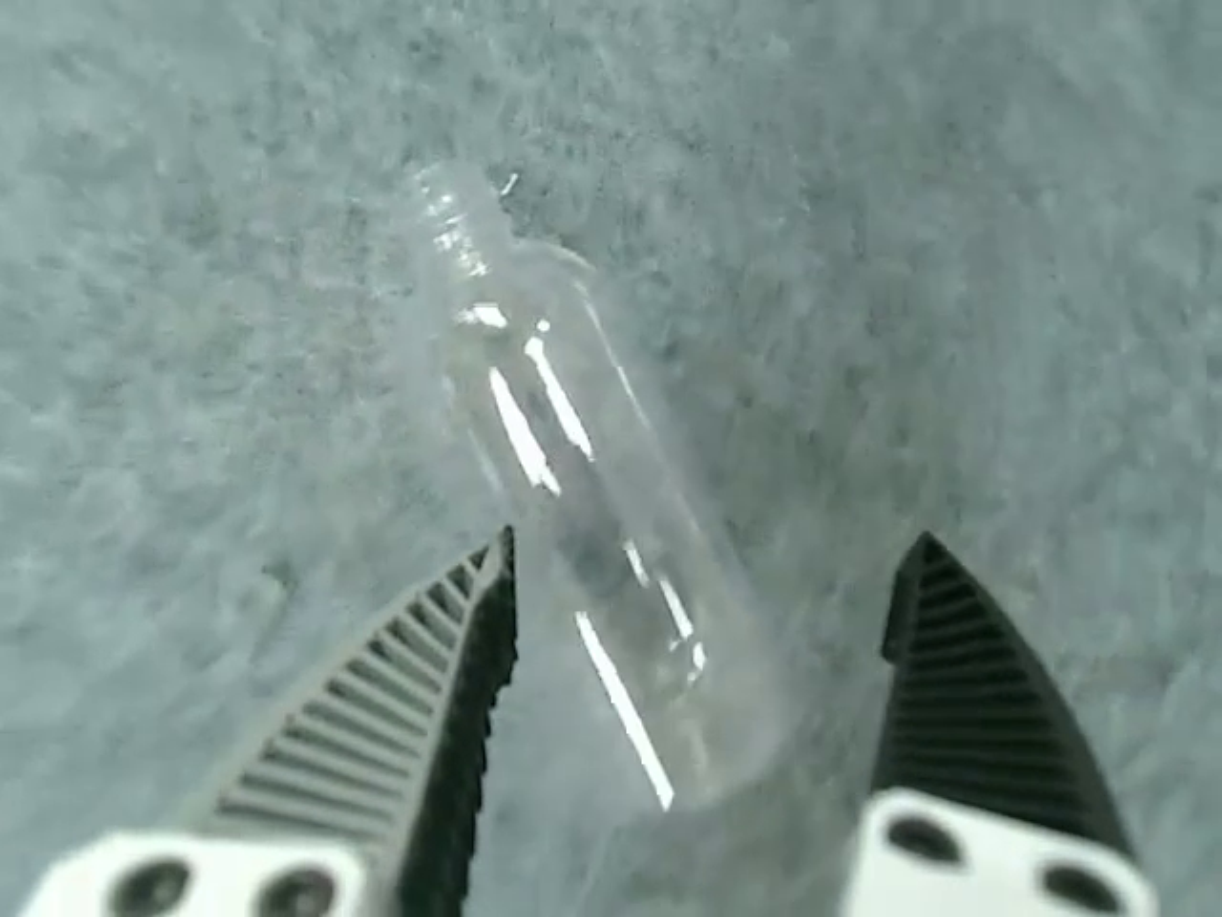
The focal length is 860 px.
What would the bottle at pixel [569, 438] measure tip to tip? No need to be exact. -> approximately 134mm
Where along the depth axis is the bottle at pixel [569, 438], counting from the camera? No need to be exact. -> approximately 167mm
How wide is the bottle at pixel [569, 438] from the gripper's point of view? No need to be exact. -> approximately 33mm
